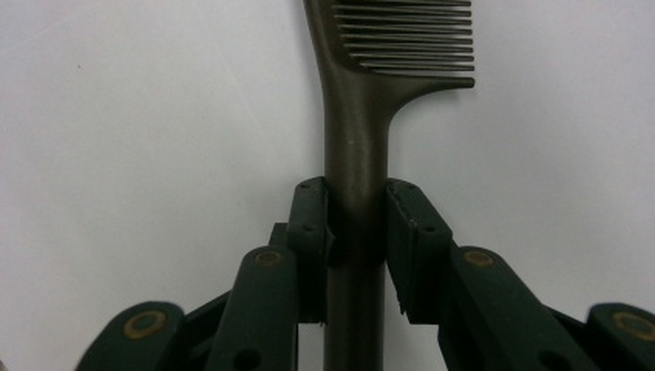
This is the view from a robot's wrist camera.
Report the depth value at pixel (203, 51). Answer in a sentence.
From where the picture was taken, pixel (203, 51) is about 10.5 cm away.
How far is pixel (221, 102) away from pixel (292, 136)? Answer in a sentence.
The actual distance between pixel (221, 102) and pixel (292, 136) is close to 2.5 cm.
I'd like the distance from the camera to pixel (166, 266). Answer in a sentence.
Relative to the camera, pixel (166, 266) sits at a depth of 11.4 cm.
Who is nearer to the camera, pixel (221, 102) or pixel (363, 122)? Answer in a sentence.
In the depth comparison of pixel (221, 102) and pixel (363, 122), the closer one is pixel (363, 122).
Range to pixel (294, 144)? Answer in a sentence.
The distance between the lens and pixel (294, 144) is 10.9 cm.
